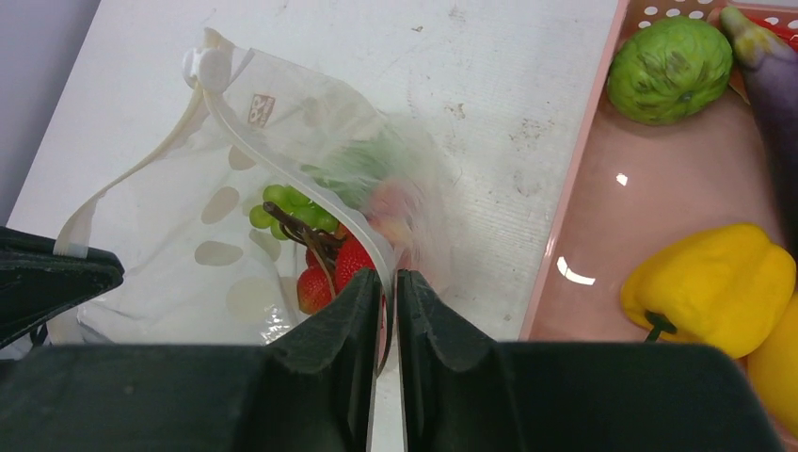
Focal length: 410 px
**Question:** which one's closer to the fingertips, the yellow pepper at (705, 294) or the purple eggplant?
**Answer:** the yellow pepper

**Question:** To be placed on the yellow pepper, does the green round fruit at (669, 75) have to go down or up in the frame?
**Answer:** down

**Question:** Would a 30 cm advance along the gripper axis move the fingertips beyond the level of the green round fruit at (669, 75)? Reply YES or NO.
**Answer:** YES

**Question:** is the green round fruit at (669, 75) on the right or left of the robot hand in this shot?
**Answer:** right

